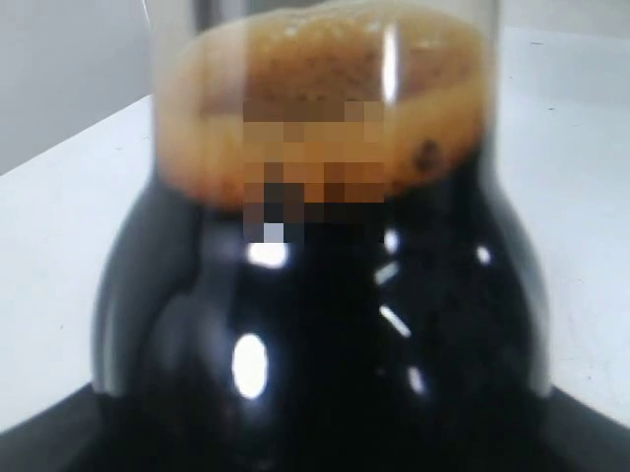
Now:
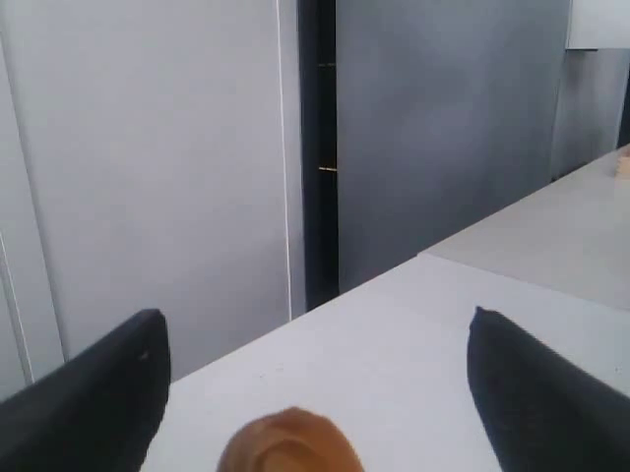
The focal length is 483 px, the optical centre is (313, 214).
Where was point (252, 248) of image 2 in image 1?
[107, 40]
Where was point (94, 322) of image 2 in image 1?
out of view
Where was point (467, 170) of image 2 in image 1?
out of view
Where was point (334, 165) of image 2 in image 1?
out of view
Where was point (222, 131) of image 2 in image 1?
out of view
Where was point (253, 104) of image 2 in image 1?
out of view
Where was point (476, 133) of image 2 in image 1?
out of view
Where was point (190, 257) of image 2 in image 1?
[25, 55]
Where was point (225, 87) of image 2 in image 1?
out of view
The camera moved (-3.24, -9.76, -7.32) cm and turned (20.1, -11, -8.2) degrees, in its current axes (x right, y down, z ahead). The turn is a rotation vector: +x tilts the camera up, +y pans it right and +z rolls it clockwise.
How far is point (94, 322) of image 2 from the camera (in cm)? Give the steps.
Same point in image 1: out of view, so can't triangulate
Estimated depth ≈ 90.1 cm
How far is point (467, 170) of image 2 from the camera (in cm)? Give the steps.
Same point in image 1: out of view, so can't triangulate
Estimated depth ≈ 148.0 cm
